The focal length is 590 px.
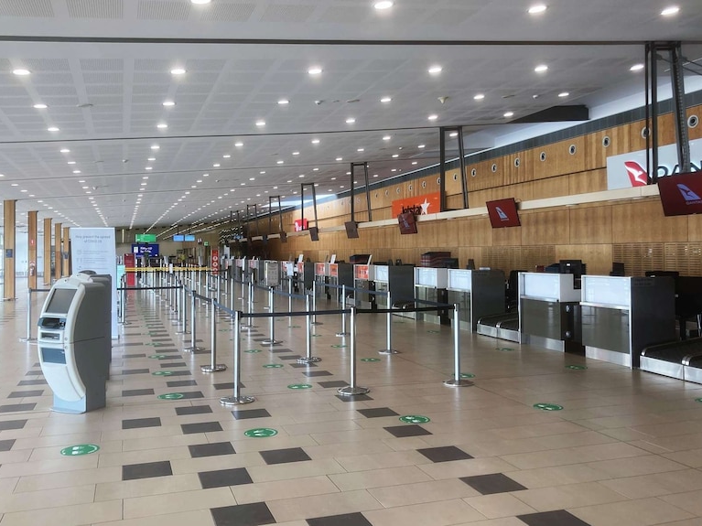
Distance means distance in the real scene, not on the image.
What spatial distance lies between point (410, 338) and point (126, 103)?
7.03 meters

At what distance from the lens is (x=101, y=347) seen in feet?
20.7

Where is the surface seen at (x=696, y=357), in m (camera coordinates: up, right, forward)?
(-1.26, 4.64, 8.02)

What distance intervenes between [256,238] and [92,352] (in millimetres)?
39858

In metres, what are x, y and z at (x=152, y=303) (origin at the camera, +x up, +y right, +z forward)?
(-1.44, -7.10, 20.92)

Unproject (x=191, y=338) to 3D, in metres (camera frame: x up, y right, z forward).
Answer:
(-1.50, -3.14, 11.58)

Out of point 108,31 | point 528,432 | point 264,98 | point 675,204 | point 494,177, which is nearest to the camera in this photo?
point 528,432

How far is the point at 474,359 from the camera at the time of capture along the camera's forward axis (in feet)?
31.4

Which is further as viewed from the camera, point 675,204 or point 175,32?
point 675,204

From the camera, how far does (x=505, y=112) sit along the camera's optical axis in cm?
1282

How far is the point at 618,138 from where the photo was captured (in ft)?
42.5

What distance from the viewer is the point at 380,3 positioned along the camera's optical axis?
21.5 feet

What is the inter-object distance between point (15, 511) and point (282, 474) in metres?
1.77

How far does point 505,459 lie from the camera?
4.76 metres

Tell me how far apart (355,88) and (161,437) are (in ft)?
22.6

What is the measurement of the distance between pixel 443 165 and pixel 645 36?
23.3ft

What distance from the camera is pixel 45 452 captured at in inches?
192

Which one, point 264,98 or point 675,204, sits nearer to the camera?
point 675,204

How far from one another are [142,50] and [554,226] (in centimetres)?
1097

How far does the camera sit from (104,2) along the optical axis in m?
6.17

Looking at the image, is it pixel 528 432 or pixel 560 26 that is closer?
pixel 528 432

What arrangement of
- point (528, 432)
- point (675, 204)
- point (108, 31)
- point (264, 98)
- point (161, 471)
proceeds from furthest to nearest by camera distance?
point (264, 98) → point (675, 204) → point (108, 31) → point (528, 432) → point (161, 471)

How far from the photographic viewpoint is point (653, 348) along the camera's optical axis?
8727 millimetres
